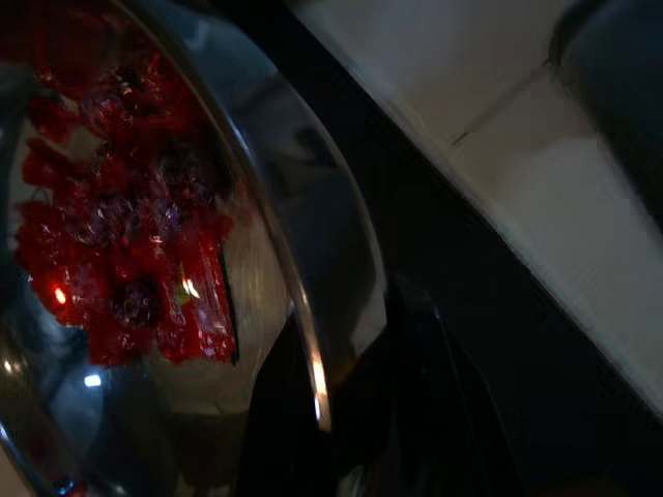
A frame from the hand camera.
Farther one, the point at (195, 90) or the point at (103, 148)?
the point at (103, 148)

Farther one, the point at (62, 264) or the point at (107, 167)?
the point at (62, 264)

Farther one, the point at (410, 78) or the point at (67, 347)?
the point at (410, 78)

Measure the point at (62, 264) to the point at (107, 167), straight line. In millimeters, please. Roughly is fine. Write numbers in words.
fifty millimetres

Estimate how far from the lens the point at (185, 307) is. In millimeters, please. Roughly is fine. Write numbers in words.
one hundred forty-five millimetres

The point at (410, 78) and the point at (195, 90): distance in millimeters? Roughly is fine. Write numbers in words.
six hundred twelve millimetres

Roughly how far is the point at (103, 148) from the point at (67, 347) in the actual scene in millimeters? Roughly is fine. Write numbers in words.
ninety-six millimetres

